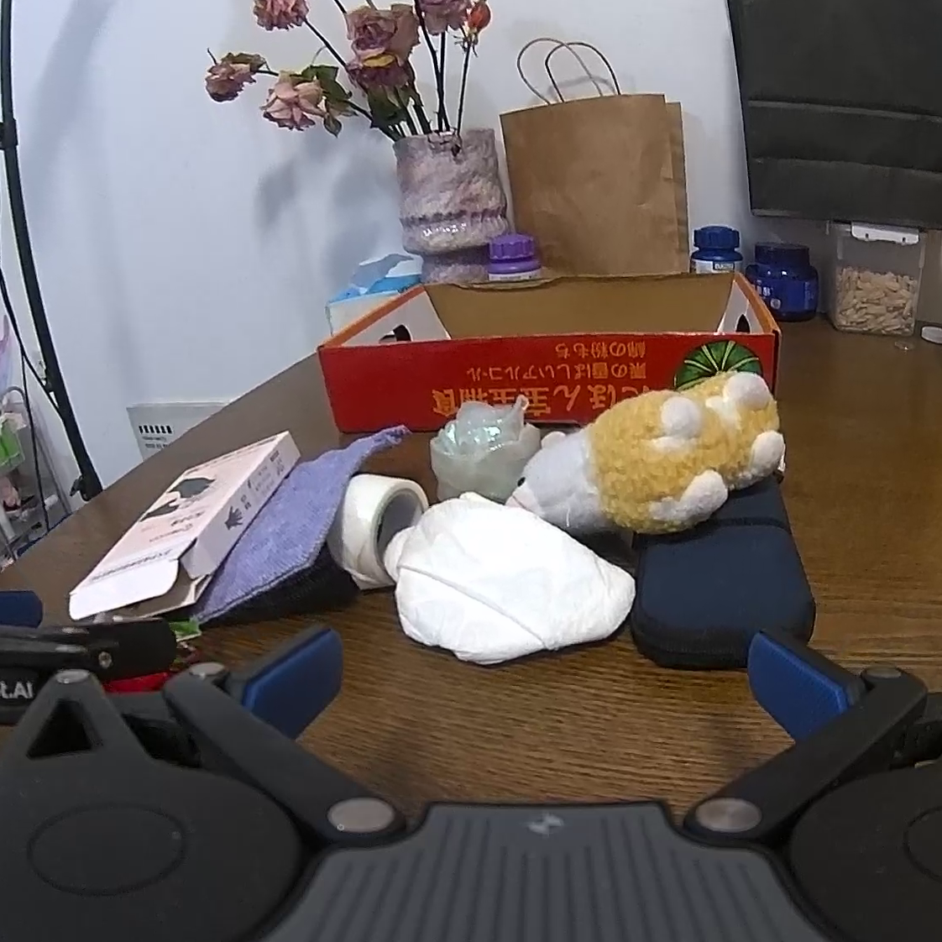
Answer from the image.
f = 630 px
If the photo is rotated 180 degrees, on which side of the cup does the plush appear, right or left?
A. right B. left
B
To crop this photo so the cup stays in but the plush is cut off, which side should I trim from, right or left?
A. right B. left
A
